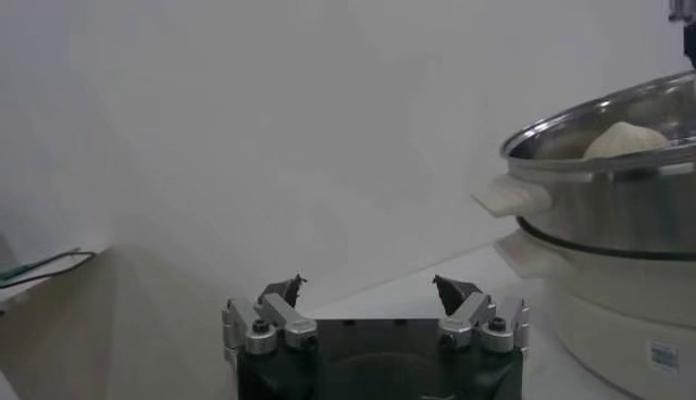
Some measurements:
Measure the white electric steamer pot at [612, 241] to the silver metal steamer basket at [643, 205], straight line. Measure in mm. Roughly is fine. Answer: 35 mm
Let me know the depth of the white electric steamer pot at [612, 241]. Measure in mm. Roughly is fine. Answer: 249 mm
